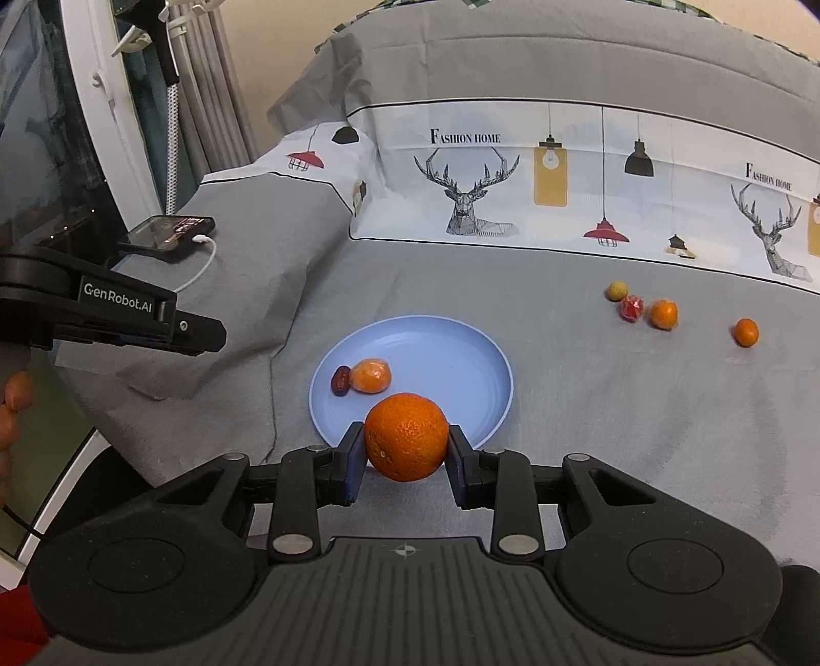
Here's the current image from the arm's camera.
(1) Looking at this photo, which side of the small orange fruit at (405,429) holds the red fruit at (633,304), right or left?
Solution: right
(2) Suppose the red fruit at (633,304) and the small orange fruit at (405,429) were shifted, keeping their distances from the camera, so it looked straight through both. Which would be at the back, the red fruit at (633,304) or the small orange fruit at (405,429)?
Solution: the red fruit
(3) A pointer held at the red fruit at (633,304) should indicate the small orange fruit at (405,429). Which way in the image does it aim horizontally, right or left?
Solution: left
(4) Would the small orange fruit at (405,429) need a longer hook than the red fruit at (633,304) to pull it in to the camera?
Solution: no
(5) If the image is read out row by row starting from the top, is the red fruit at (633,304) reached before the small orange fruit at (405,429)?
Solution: yes
